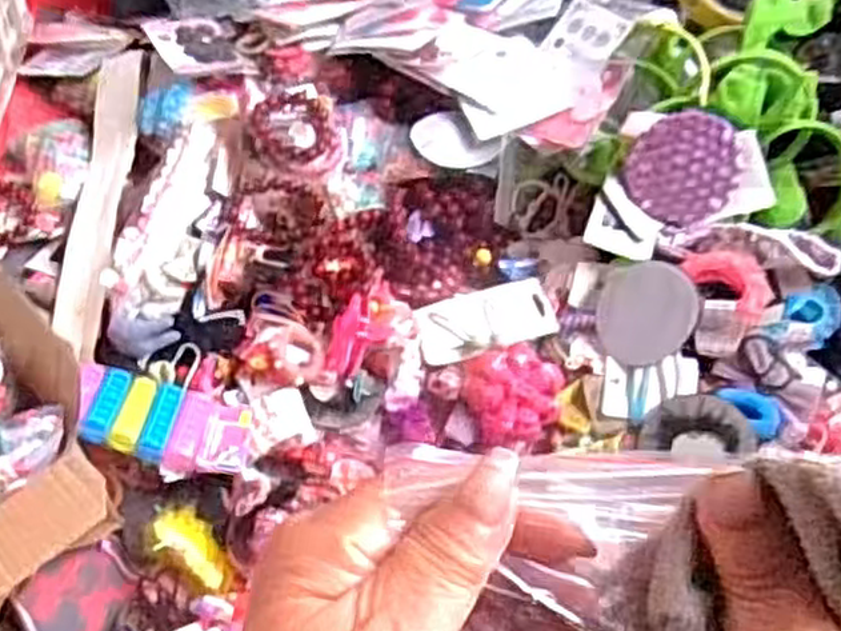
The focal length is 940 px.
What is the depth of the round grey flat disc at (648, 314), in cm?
85.2
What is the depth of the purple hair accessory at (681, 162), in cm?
84.2
